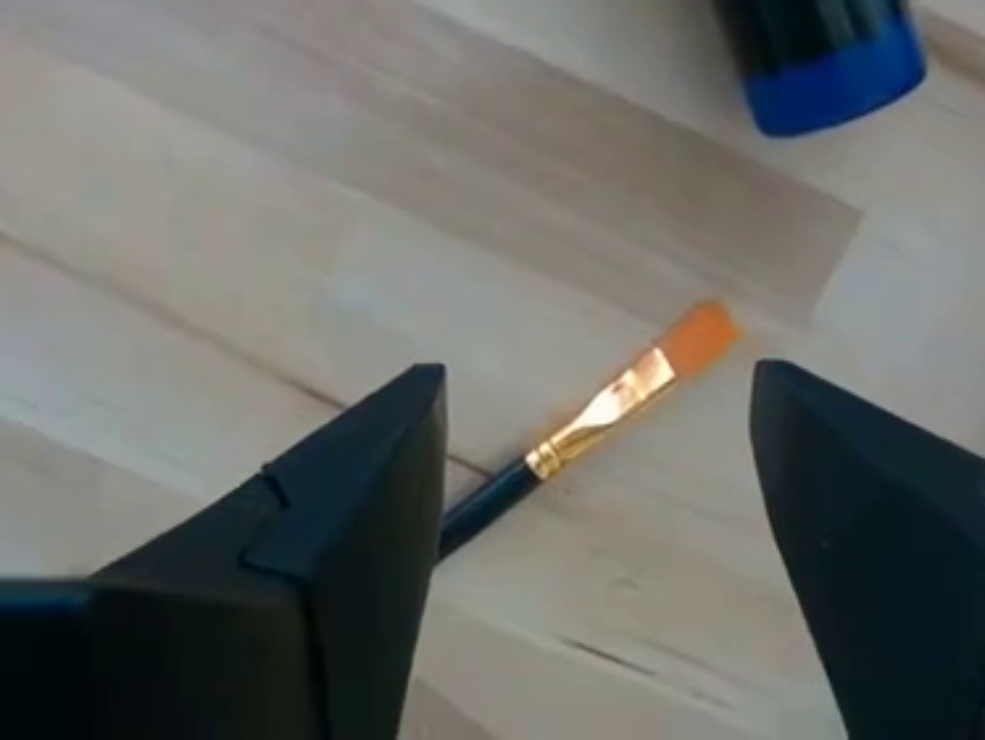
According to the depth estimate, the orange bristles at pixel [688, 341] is 20.0 centimeters from the camera.
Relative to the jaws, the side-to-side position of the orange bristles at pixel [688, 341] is 2.4 centimeters to the right.
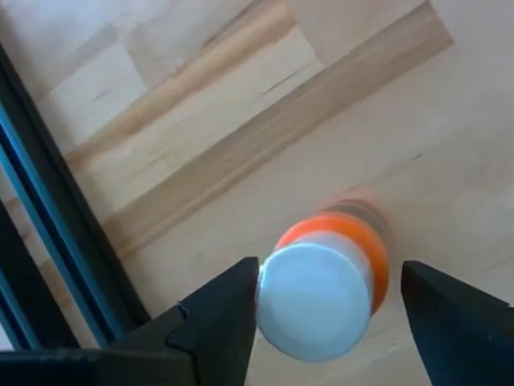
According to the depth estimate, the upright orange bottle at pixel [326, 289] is 8.2 centimeters from the camera.
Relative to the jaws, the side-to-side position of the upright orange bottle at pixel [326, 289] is 0.3 centimeters to the left.
